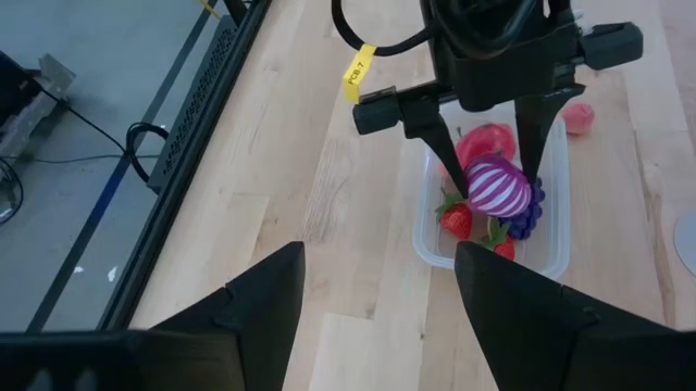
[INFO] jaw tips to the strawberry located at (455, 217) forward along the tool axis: 21 cm.
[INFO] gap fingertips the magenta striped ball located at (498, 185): 18 cm.
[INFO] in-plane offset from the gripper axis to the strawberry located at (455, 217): Right: 9 cm / down: 7 cm.
